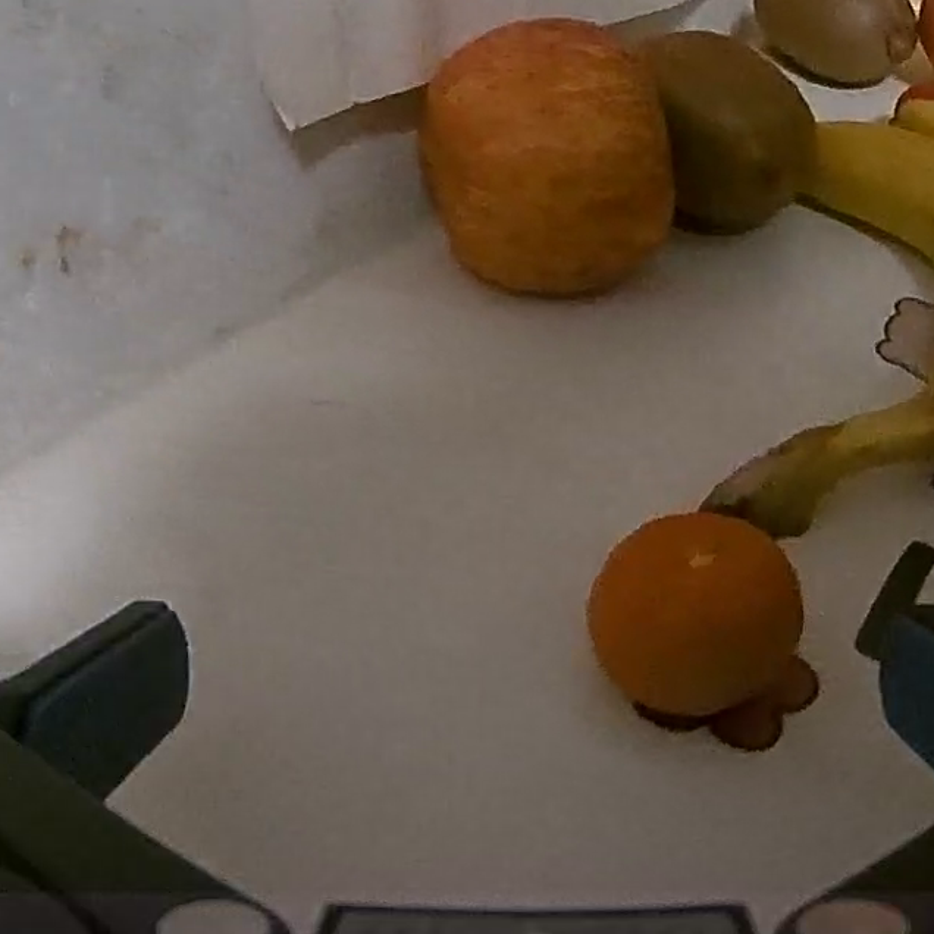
1. As seen in the frame, should the small orange at x=695, y=610 be carried up or down to reach the apple?
Up
2. Compared to the apple, is the small orange at x=695, y=610 more to the left or to the right in this photo?
Right
3. Should the small orange at x=695, y=610 go down or up in the frame in order to reach the kiwi?
Up
4. So to get the kiwi to the small orange at x=695, y=610, are we moving it closer to the camera or farther from the camera?
Closer
